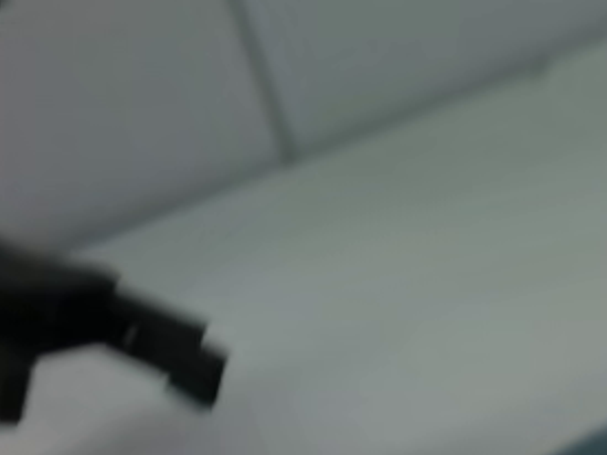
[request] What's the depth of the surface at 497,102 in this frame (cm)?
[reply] 94.1 centimetres
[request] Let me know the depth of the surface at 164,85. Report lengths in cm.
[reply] 89.2 centimetres
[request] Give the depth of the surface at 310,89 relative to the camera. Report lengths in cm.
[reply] 93.0 centimetres
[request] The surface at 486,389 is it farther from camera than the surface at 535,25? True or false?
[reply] False
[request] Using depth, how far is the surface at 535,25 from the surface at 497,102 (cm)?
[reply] 7.4 centimetres
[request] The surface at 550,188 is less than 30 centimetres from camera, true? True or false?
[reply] False
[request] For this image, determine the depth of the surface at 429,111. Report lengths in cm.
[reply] 96.5 centimetres
